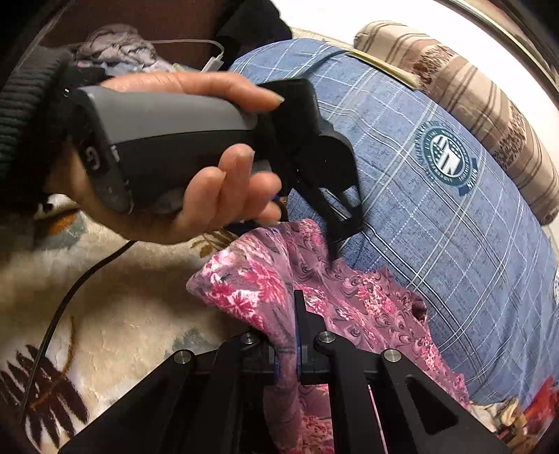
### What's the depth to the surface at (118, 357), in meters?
It's roughly 0.091 meters from the lens.

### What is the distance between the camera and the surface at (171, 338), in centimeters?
Looks like 12.6 centimeters.

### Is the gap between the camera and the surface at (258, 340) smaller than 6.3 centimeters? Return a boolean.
False

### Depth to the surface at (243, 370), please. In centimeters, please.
Somewhere near 6.5 centimeters.

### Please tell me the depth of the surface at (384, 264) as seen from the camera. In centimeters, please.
Its depth is about 32.0 centimeters.

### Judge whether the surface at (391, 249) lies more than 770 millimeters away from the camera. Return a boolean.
False

